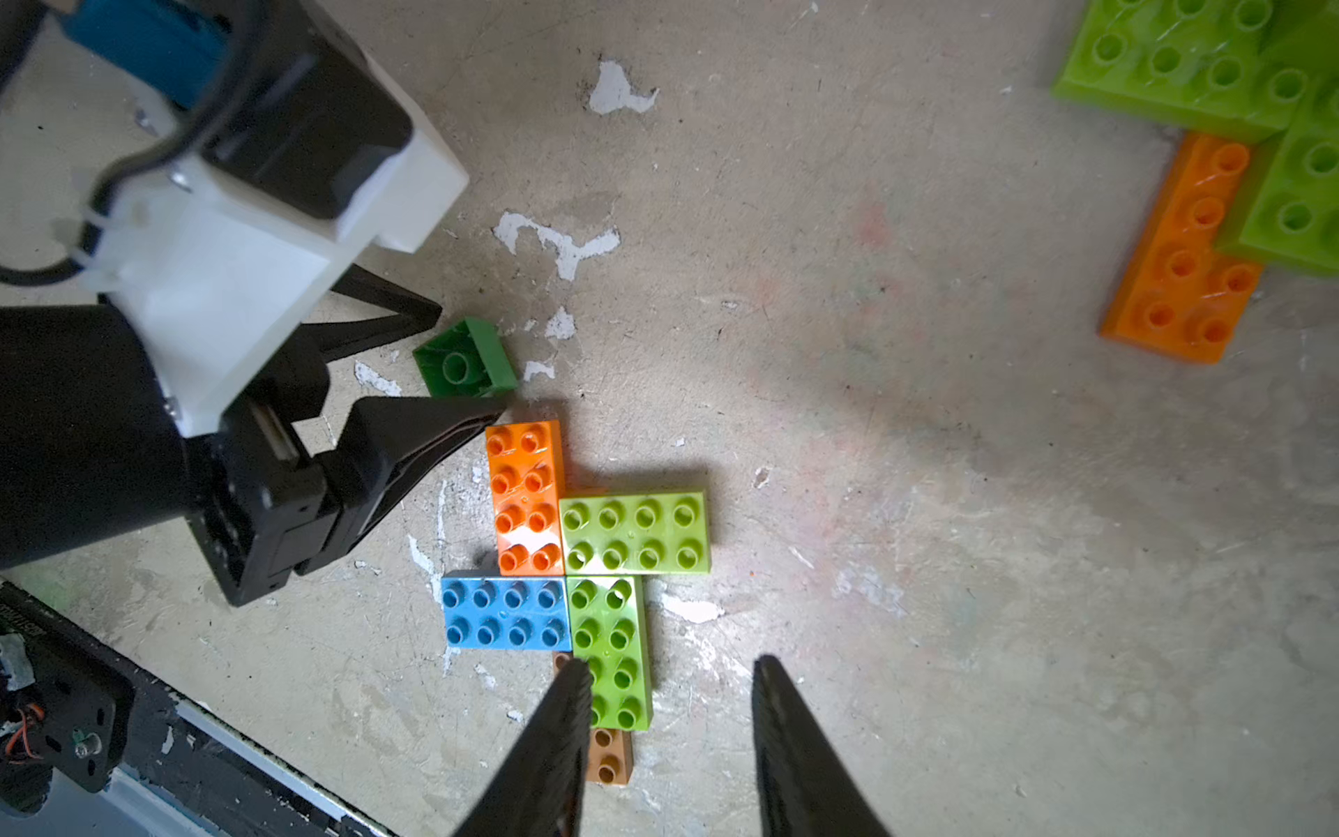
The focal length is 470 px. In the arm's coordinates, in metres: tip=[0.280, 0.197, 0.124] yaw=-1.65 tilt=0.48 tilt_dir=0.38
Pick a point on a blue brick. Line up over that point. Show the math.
Blue brick: pixel (505, 611)
Spot straight below the gripper: (727, 530)
Offset right in the image: about -0.099 m
Offset up in the image: about -0.037 m
Image right, in the arm's axes = (cos(yaw), sin(yaw)) = (cos(-1.65), sin(-1.65)) = (-0.079, -0.997)
Image up, in the arm's axes = (-sin(yaw), cos(yaw)) = (0.997, -0.079)
Move = offset right * image right + offset up * image up = -0.099 * (-0.079, -0.997) + (-0.037) * (0.997, -0.079) = (-0.029, 0.102) m
Goal = tip + move = (0.280, 0.197) + (-0.029, 0.102) = (0.251, 0.299) m
Length of the move = sqrt((-0.029)^2 + 0.102^2) = 0.106 m
Lined up before moving (within 0.02 m)? 0.106 >= 0.02, so no
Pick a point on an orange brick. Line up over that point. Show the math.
Orange brick: pixel (526, 499)
Spot straight below the gripper: (727, 530)
Offset right in the image: about -0.087 m
Offset up in the image: about 0.012 m
Image right, in the arm's axes = (cos(yaw), sin(yaw)) = (cos(-1.65), sin(-1.65)) = (-0.079, -0.997)
Image up, in the arm's axes = (-sin(yaw), cos(yaw)) = (0.997, -0.079)
Move = offset right * image right + offset up * image up = -0.087 * (-0.079, -0.997) + 0.012 * (0.997, -0.079) = (0.019, 0.086) m
Goal = tip + move = (0.280, 0.197) + (0.019, 0.086) = (0.299, 0.283) m
Length of the move = sqrt(0.019^2 + 0.086^2) = 0.088 m
Lined up before moving (within 0.02 m)? 0.088 >= 0.02, so no
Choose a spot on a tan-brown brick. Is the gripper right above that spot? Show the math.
Tan-brown brick: pixel (611, 759)
Spot straight below the gripper: (727, 530)
Offset right in the image: about -0.051 m
Offset up in the image: about -0.100 m
Image right, in the arm's axes = (cos(yaw), sin(yaw)) = (cos(-1.65), sin(-1.65)) = (-0.079, -0.997)
Image up, in the arm's axes = (-sin(yaw), cos(yaw)) = (0.997, -0.079)
Move = offset right * image right + offset up * image up = -0.051 * (-0.079, -0.997) + (-0.100) * (0.997, -0.079) = (-0.096, 0.059) m
Goal = tip + move = (0.280, 0.197) + (-0.096, 0.059) = (0.184, 0.256) m
Length of the move = sqrt((-0.096)^2 + 0.059^2) = 0.113 m
Lined up (within 0.02 m)? 0.113 >= 0.02, so no
